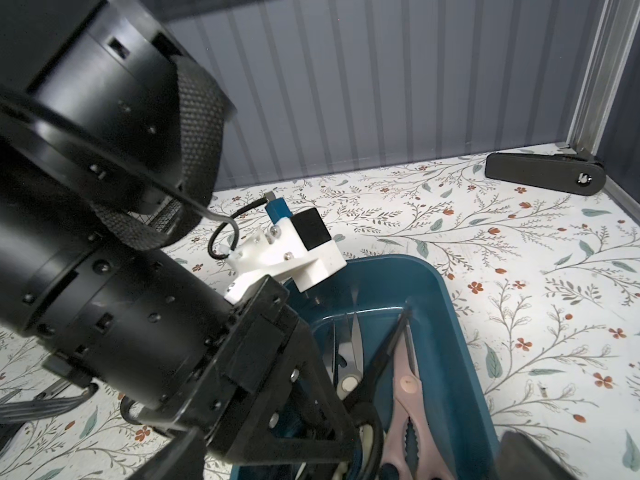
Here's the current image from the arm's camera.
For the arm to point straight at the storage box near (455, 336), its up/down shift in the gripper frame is 0.062 metres down.
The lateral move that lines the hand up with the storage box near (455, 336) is 0.077 metres to the right.
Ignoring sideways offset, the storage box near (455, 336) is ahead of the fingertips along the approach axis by 0.132 metres.
